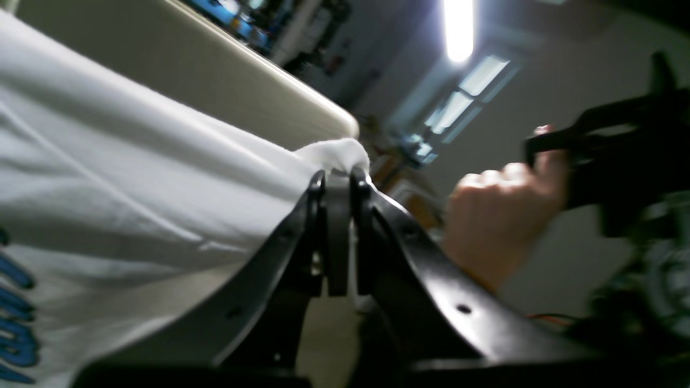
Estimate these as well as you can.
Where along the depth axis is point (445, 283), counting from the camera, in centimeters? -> Around 6.3 centimeters
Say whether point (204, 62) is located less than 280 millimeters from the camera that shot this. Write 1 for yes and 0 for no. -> 0
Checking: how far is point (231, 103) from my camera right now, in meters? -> Around 0.630 meters
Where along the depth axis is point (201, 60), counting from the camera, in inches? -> Around 23.0 inches
